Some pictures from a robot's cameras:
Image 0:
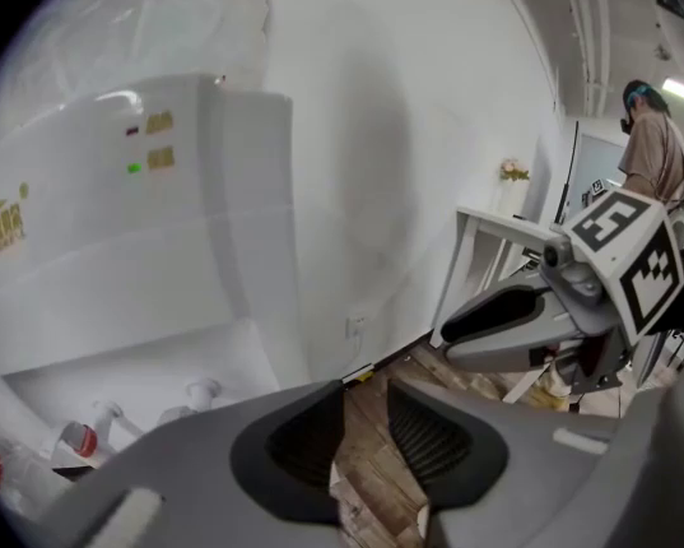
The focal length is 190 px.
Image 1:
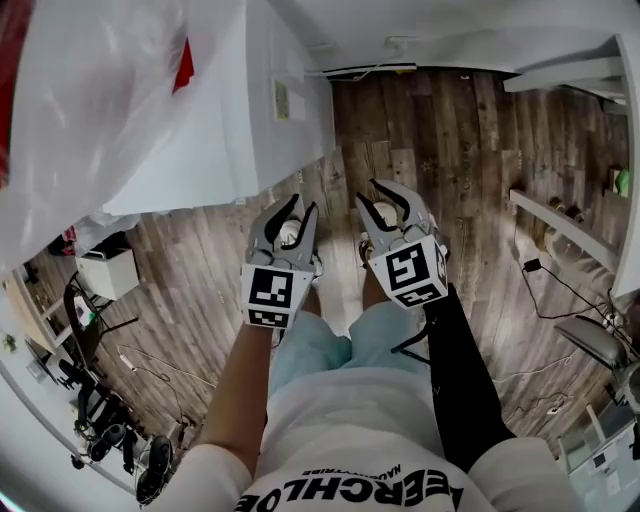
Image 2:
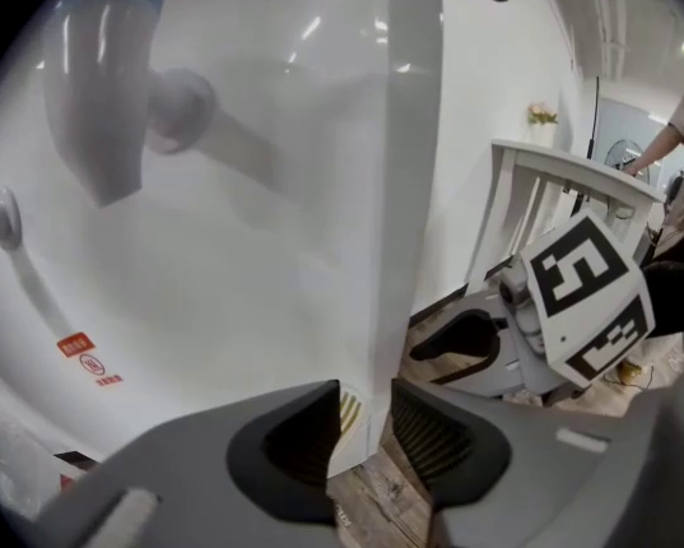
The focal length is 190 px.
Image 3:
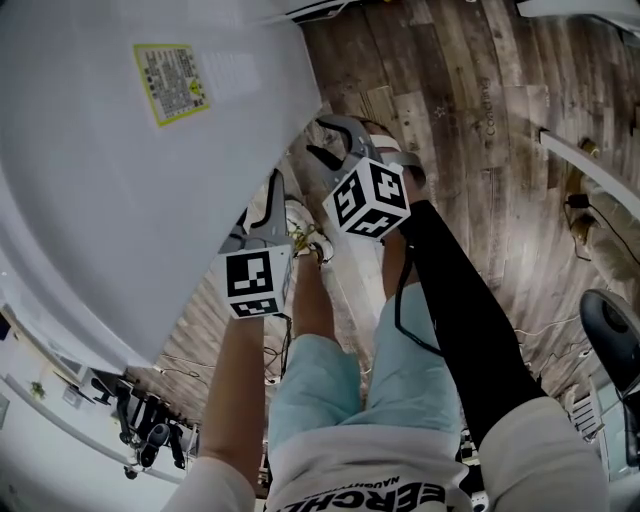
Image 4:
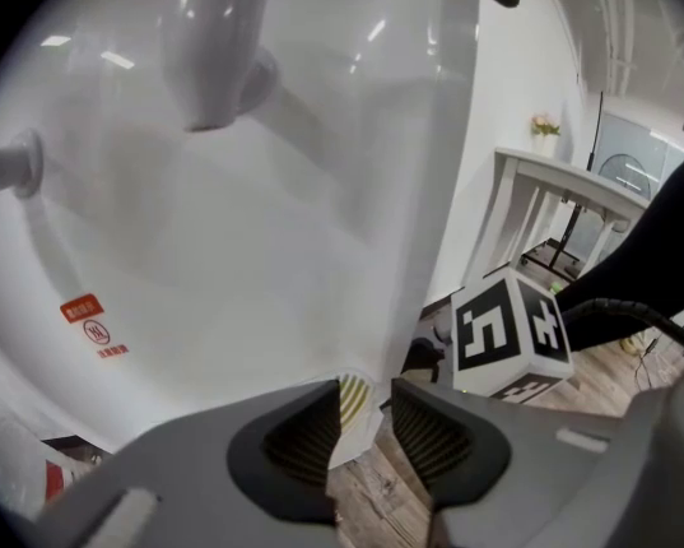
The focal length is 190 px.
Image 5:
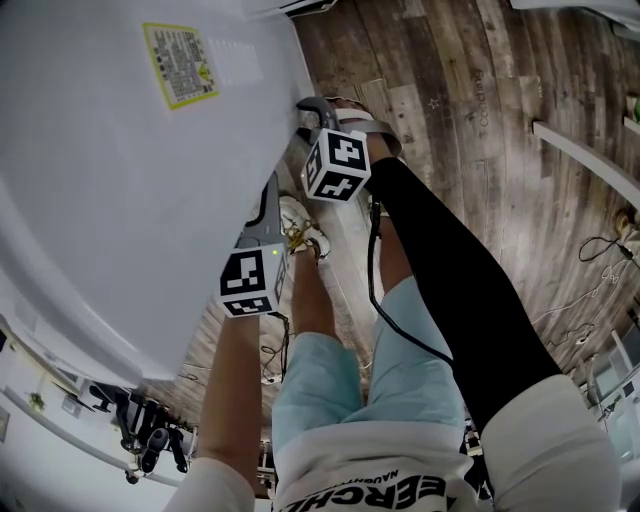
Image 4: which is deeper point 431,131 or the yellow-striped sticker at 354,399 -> The yellow-striped sticker at 354,399.
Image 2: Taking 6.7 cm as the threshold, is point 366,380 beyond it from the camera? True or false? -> True.
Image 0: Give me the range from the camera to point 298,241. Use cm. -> 40.2 cm.
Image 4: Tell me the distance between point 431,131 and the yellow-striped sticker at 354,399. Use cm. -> 18.8 cm.
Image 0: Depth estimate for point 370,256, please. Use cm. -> 53.1 cm.
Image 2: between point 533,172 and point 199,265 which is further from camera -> Point 533,172.
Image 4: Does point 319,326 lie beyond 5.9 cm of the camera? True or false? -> True.
